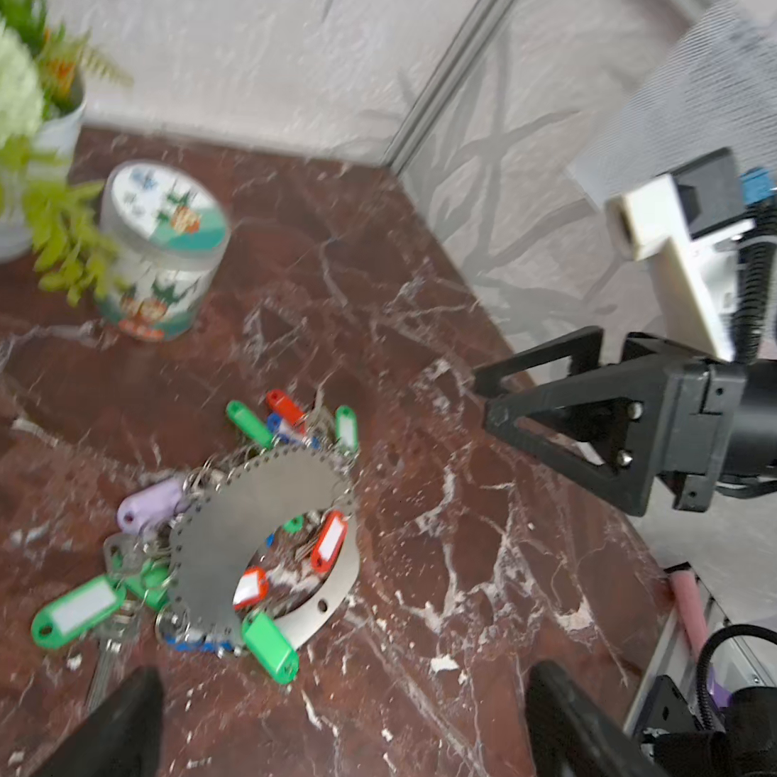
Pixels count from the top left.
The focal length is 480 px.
From fingertips to the lilac tag seen at <150, 505>, what's the distance? I need it in mm. Roughly is fine. ~250mm.
